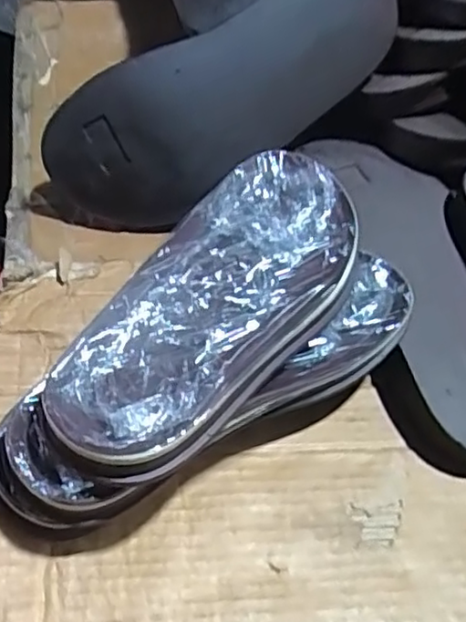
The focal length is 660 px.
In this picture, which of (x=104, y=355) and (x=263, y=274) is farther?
(x=263, y=274)

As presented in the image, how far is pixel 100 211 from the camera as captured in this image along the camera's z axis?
15.30 inches

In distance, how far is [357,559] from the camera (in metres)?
0.296

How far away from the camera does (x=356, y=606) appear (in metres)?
0.280

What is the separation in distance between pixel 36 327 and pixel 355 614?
0.208 meters

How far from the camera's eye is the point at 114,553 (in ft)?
0.914

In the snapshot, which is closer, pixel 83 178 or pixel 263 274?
pixel 263 274

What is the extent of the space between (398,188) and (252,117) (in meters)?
0.092

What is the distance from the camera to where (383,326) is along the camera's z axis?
32.8 cm

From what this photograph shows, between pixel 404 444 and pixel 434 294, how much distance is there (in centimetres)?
8.1

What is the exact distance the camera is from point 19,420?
27.0 centimetres

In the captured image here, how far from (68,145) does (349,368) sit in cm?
19.8

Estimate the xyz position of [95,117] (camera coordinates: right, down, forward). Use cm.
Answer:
(-7.7, -10.4, 37.4)

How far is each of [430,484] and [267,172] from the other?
0.181 m

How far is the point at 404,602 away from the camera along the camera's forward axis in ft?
0.935

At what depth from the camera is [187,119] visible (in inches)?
15.04

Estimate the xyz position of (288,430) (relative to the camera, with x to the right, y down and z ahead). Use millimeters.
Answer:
(27, 60, 332)

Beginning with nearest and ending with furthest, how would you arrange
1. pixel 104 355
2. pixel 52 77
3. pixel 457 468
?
pixel 104 355, pixel 457 468, pixel 52 77

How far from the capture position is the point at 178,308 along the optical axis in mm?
293

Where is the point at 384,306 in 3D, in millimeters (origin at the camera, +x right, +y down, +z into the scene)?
(72, 0, 334)

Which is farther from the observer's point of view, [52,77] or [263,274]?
[52,77]

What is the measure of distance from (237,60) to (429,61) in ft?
0.352

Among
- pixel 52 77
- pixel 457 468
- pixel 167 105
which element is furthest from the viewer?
pixel 52 77
